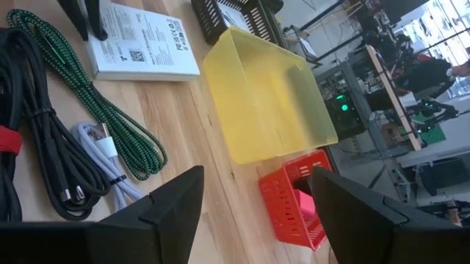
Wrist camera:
In the camera image, if the gripper moves a little to the left, is it moving toward or away from the red strap near [10, 138]? -> toward
Suppose the picture is rotated 270 degrees counterclockwise. Is the red strap near [10, 138] then in the top or bottom half? -> top
